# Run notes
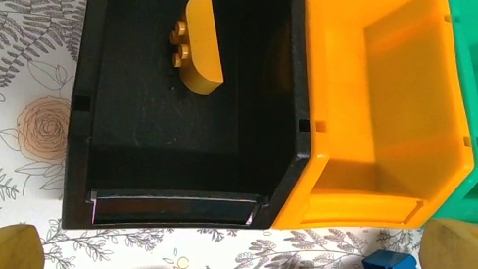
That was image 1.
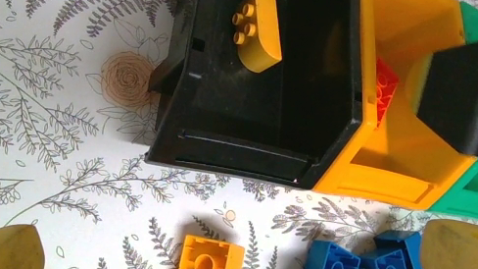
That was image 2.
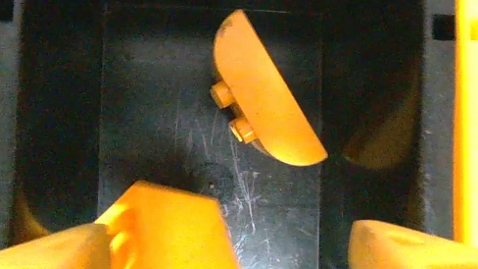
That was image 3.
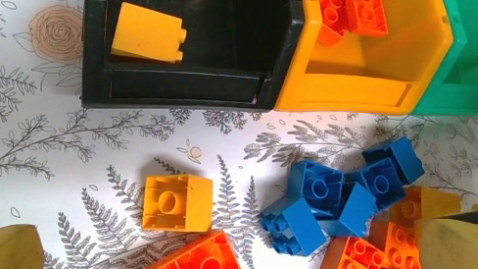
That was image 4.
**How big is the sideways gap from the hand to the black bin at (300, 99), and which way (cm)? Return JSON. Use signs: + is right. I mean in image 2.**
{"right_cm": 5.5}

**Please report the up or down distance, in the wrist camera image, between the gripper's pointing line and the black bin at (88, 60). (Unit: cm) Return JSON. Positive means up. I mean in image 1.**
{"up_cm": 1.3}

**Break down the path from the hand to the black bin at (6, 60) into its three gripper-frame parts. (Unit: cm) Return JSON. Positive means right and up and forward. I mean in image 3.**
{"right_cm": -5.4, "up_cm": 4.1, "forward_cm": 1.6}

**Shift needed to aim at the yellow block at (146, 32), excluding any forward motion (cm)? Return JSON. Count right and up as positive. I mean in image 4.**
{"right_cm": -4.9, "up_cm": 0.7}

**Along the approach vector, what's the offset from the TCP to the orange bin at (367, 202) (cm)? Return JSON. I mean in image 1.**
{"answer_cm": 12.4}

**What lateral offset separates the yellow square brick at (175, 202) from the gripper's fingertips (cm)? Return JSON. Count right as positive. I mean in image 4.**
{"right_cm": -3.0}

